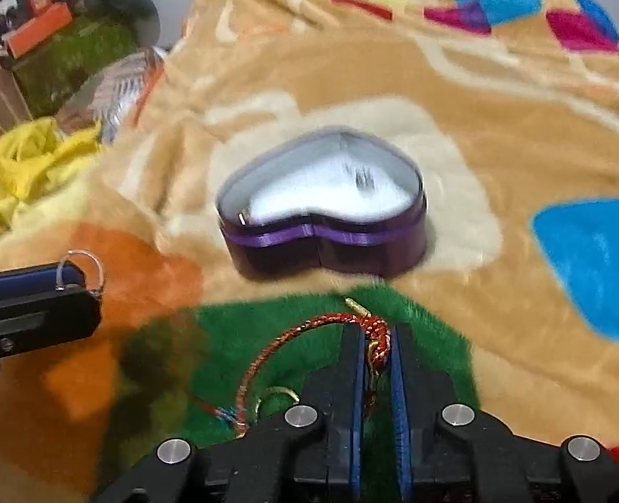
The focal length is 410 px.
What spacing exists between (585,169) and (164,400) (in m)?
0.259

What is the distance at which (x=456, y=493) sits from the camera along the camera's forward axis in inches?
2.50

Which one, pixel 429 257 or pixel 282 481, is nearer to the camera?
pixel 282 481

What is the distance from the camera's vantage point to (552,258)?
170 millimetres

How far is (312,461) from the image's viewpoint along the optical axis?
0.072 m

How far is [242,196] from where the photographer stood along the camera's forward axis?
0.694 ft

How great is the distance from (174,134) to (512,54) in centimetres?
47.7

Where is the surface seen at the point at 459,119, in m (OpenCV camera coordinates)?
(0.105, -0.094, 0.264)

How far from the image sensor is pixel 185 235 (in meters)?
0.235

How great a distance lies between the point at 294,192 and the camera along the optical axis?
220mm

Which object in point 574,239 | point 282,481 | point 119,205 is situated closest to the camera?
point 282,481

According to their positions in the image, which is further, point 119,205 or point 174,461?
point 119,205

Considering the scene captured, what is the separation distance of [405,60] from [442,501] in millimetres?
320

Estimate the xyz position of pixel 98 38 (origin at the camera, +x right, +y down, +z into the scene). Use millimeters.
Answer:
(-927, -870, 1378)

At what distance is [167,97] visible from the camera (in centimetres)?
55.1

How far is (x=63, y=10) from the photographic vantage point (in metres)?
1.148

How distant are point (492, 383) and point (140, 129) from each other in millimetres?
418
